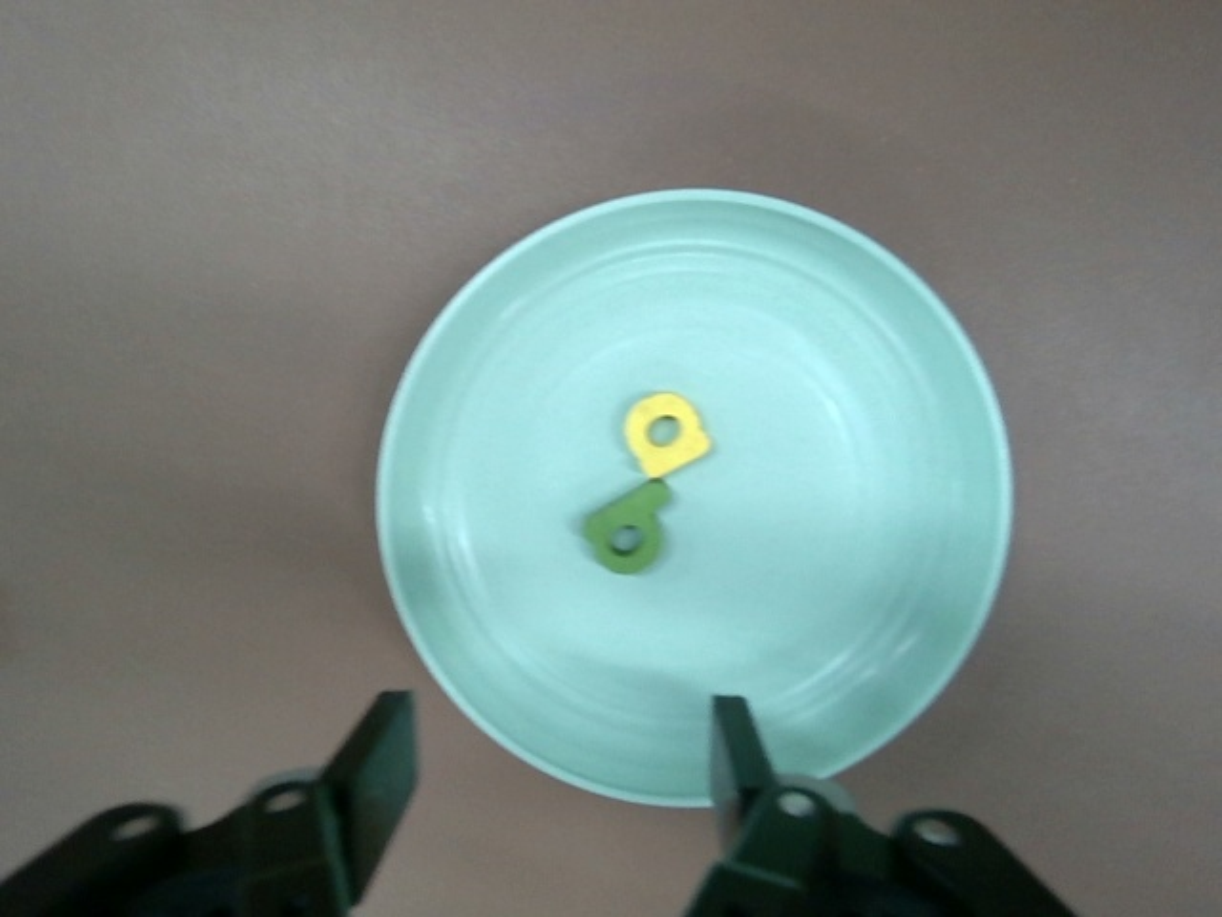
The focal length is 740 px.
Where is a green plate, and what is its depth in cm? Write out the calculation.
Position in the image: (821, 583)
Opposite edges: (384, 565), (1001, 423)
Size in the image = sqrt((1001 - 384)^2 + (565 - 423)^2) = 633 px
Real size ≈ 19.8 cm
Depth = focal length * real size / size in the image = 740 * 19.8 / 633 = 23.1 cm
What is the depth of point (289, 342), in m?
0.256
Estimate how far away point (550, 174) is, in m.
0.245
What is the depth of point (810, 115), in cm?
23.9
